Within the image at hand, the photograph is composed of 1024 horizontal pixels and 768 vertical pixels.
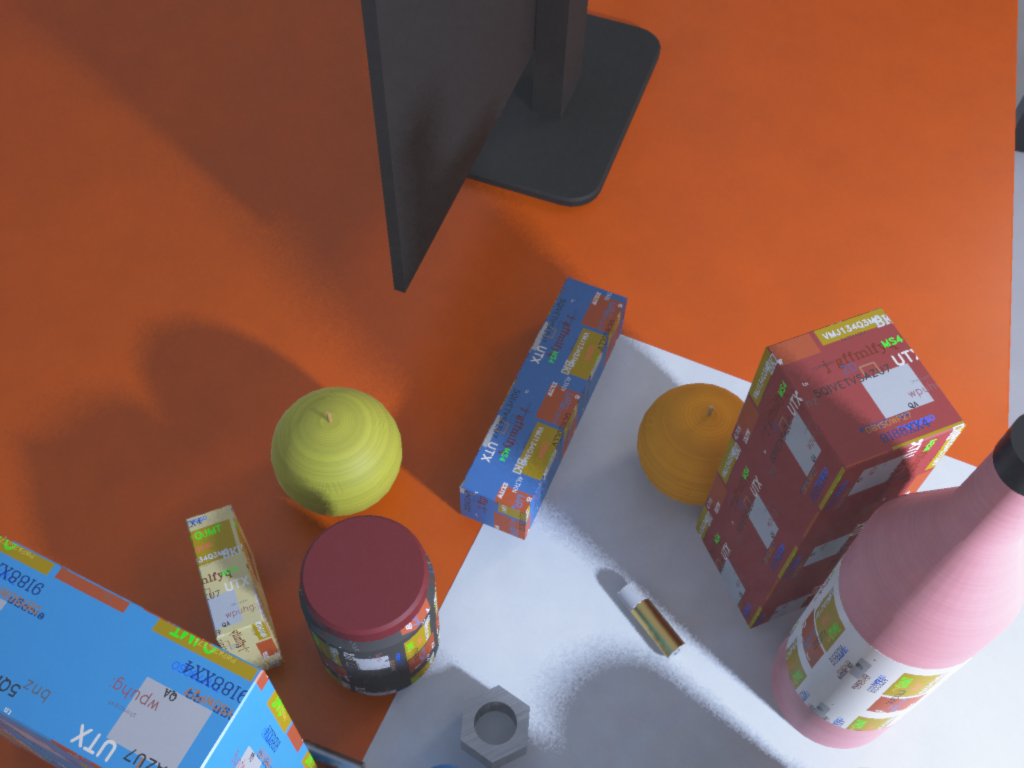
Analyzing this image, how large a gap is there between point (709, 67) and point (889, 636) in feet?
1.974

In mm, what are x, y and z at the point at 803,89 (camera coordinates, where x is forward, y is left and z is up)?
(942, -254, 256)

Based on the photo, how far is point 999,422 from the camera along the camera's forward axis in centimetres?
76.4

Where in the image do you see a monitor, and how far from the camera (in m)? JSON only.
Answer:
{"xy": [466, 87], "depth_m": 0.713}

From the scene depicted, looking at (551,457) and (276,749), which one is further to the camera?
(551,457)

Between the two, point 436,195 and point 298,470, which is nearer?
point 298,470

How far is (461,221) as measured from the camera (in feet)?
2.798

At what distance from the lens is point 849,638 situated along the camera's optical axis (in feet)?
1.747

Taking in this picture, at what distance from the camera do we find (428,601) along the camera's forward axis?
23.29 inches

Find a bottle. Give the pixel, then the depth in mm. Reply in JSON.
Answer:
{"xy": [908, 604], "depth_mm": 481}

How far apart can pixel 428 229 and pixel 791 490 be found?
1.012ft

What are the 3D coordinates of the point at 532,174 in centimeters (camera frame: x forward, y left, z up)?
(86.8, -1.6, 16.8)

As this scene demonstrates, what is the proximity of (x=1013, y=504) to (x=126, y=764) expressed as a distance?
364mm

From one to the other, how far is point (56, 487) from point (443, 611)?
27.4 centimetres

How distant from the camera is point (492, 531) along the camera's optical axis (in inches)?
27.96

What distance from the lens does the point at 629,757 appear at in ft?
2.082

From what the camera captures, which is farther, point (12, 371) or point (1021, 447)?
point (12, 371)

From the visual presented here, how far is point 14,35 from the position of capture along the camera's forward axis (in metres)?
0.957

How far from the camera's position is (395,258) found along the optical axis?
69.6cm
